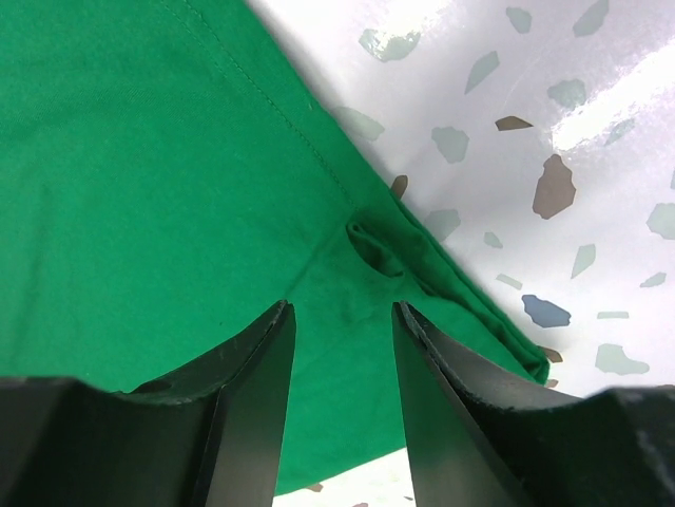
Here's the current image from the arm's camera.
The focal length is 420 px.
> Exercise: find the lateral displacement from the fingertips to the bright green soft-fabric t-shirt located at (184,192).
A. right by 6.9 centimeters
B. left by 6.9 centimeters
B. left by 6.9 centimeters
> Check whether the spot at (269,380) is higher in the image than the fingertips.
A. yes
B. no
B. no
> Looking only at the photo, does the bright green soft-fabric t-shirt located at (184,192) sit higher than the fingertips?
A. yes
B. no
A. yes
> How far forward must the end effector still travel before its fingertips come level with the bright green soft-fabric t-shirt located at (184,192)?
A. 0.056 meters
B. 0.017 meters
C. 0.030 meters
A. 0.056 meters
